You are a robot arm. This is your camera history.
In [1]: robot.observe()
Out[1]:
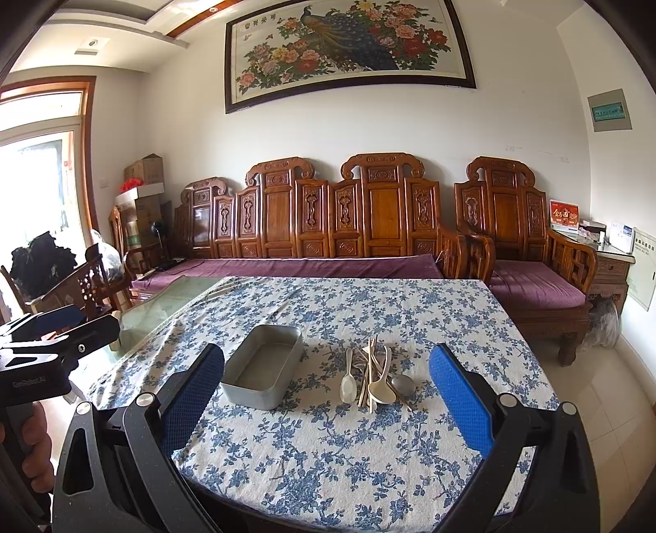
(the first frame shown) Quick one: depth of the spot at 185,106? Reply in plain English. From the lens, the spot at 185,106 is about 1.61m away.
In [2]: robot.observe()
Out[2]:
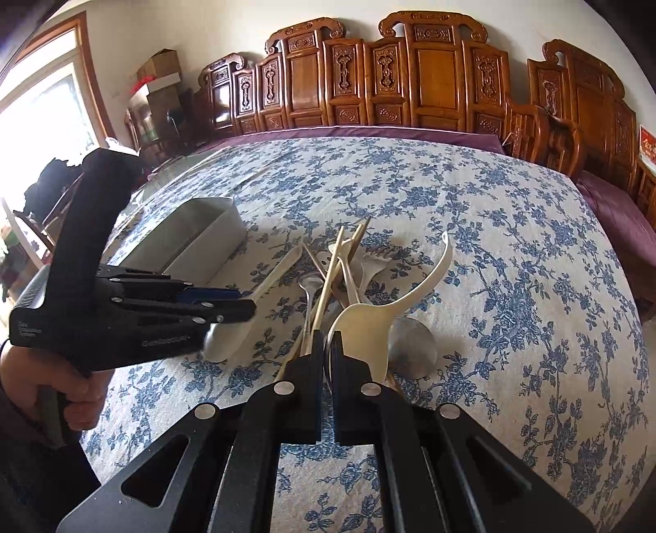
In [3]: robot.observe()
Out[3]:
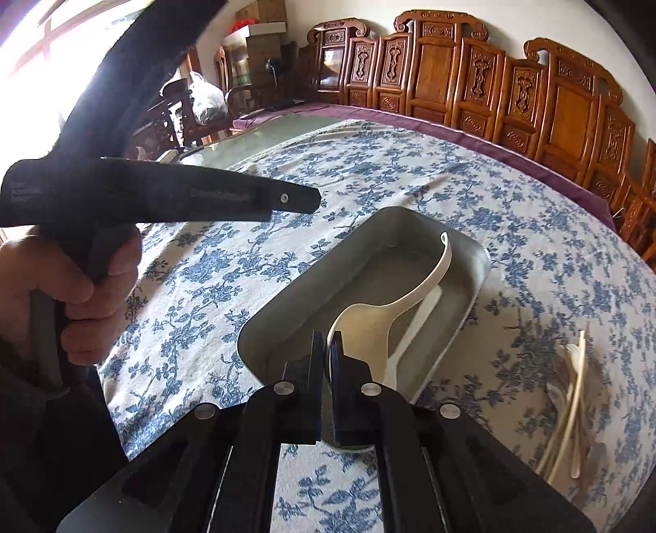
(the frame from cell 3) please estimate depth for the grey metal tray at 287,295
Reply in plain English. The estimated depth of the grey metal tray at 287,295 from the camera is 0.19m.
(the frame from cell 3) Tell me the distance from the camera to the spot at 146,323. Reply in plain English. The range from the camera to the spot at 146,323 is 0.24m.
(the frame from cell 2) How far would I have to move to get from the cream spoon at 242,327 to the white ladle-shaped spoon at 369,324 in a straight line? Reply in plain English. The cream spoon at 242,327 and the white ladle-shaped spoon at 369,324 are 0.11m apart.
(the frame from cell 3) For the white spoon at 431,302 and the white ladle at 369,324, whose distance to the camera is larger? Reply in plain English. Between the white ladle at 369,324 and the white spoon at 431,302, the one that lies farther from the camera is the white spoon.
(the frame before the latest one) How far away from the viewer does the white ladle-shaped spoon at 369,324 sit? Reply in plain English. The picture puts the white ladle-shaped spoon at 369,324 at a depth of 0.15m.
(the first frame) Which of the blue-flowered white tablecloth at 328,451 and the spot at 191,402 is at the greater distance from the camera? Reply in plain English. Looking at the blue-flowered white tablecloth at 328,451 and the spot at 191,402, the one further back is the blue-flowered white tablecloth at 328,451.
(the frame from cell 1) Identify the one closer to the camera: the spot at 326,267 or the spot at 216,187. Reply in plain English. From the camera's viewpoint, the closer of the spot at 326,267 and the spot at 216,187 is the spot at 326,267.
